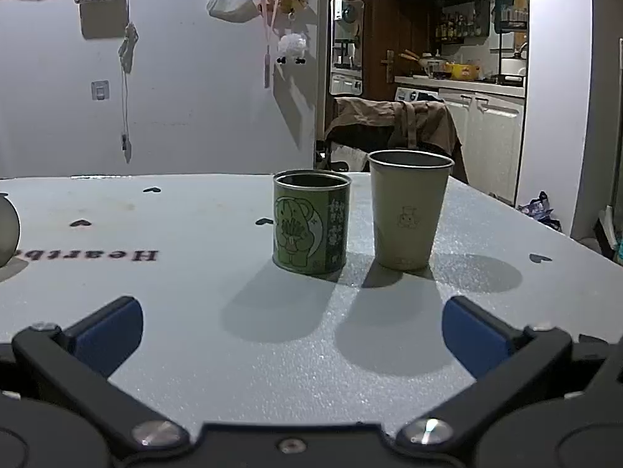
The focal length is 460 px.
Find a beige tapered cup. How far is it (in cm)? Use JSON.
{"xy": [409, 209], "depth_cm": 40.8}
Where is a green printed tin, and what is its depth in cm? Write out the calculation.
Pixel: (310, 222)
Opposite edges: (274, 222), (348, 224)
Apparent size = √((348 - 274)² + (224 - 222)²) = 74 px
Physical size ≈ 6.8 cm
Depth = focal length × physical size / apparent size = 460 × 6.8 / 74 = 42.3 cm
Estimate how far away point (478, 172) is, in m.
2.351
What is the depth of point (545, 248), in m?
0.472
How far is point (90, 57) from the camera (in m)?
1.243
